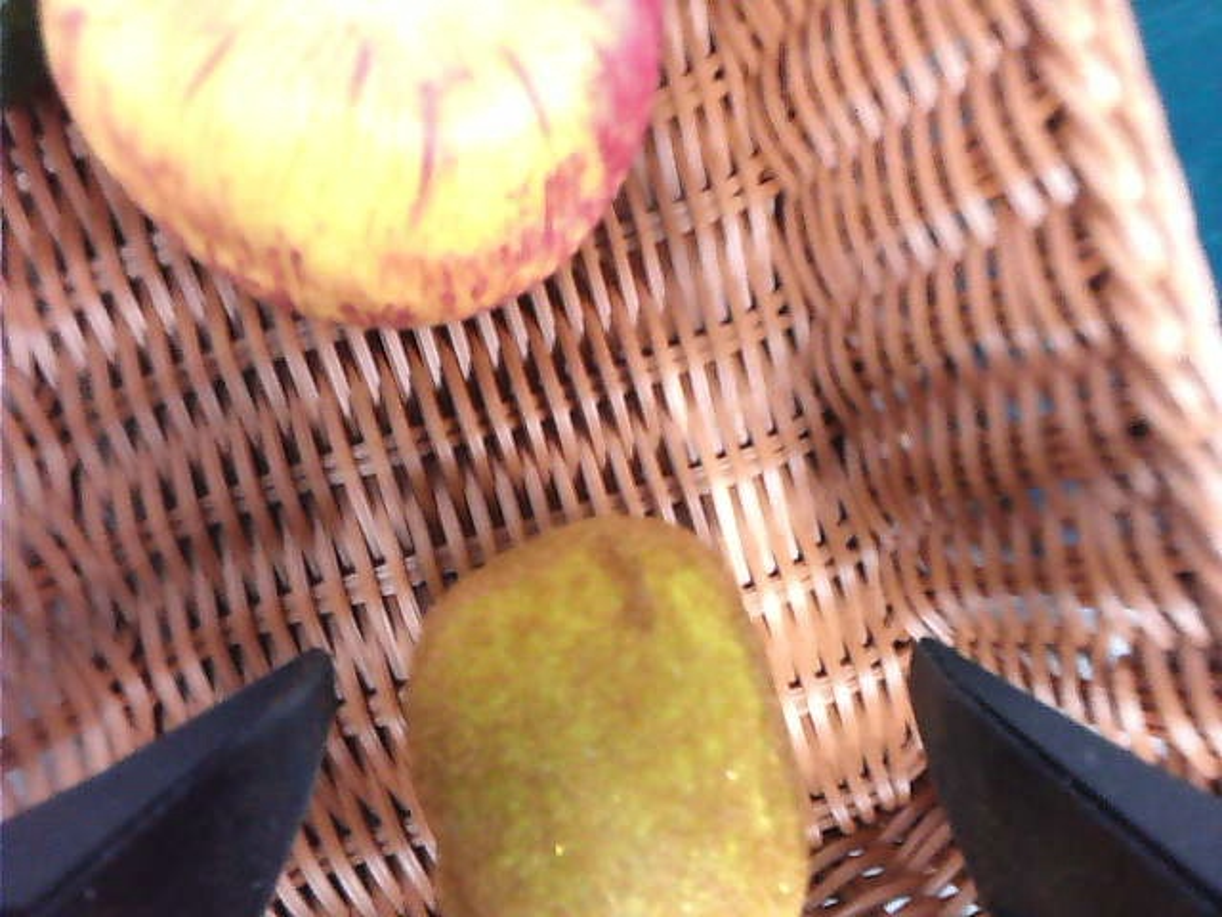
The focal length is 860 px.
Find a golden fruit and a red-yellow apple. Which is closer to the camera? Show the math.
Golden fruit: pixel (608, 734), depth ≈ 10.9 cm
Red-yellow apple: pixel (365, 134), depth ≈ 8.8 cm
Comparison: 8.8 < 10.9
Answer: red-yellow apple
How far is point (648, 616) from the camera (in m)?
0.113
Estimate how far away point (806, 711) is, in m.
0.162
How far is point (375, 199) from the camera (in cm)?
9.1
